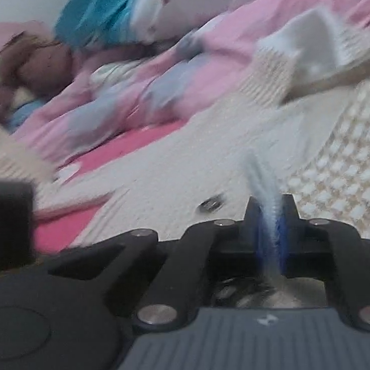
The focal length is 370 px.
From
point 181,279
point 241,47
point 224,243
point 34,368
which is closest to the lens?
point 34,368

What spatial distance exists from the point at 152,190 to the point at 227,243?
0.404 m

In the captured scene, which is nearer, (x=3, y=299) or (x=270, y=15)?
(x=3, y=299)

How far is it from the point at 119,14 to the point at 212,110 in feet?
1.653

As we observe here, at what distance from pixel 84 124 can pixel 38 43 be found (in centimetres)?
68.2

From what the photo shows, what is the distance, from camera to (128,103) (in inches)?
34.98

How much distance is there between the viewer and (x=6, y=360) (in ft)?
0.167

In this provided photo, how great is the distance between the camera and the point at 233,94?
2.074 ft

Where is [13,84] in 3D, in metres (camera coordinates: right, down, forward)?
(-0.698, -0.360, 1.357)

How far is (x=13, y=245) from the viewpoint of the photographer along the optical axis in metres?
0.181

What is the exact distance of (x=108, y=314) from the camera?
2.48 inches

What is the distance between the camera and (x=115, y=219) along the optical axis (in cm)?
46.6

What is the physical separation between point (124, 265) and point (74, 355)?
0.030 m

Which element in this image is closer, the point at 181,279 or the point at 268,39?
the point at 181,279

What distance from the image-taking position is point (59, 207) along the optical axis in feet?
1.975

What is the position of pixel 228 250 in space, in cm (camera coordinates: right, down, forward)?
(1.0, 1.6, 9.3)

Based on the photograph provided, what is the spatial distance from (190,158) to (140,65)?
0.513 m

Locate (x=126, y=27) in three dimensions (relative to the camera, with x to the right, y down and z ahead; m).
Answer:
(-0.165, -0.399, 0.922)

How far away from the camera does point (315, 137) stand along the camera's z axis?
0.411 metres

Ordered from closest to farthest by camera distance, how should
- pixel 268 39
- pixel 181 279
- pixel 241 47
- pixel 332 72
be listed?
pixel 181 279 < pixel 332 72 < pixel 268 39 < pixel 241 47

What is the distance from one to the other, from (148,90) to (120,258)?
2.620 feet

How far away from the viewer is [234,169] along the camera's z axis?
446 millimetres

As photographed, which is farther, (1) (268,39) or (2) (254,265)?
(1) (268,39)
